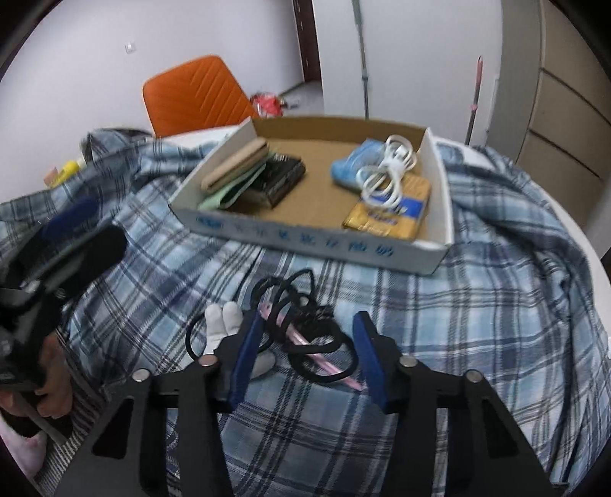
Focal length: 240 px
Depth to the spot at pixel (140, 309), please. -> 0.173 meters
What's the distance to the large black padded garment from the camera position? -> No large black padded garment visible
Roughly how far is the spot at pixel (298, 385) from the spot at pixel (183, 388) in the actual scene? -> 0.090 meters
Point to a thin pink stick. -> (325, 363)
